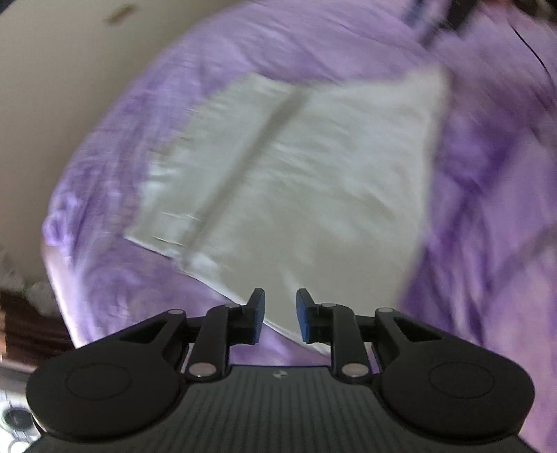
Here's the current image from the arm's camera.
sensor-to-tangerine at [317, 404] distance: can't see any tangerine
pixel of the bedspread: [487, 209]
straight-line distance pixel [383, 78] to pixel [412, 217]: 320 mm
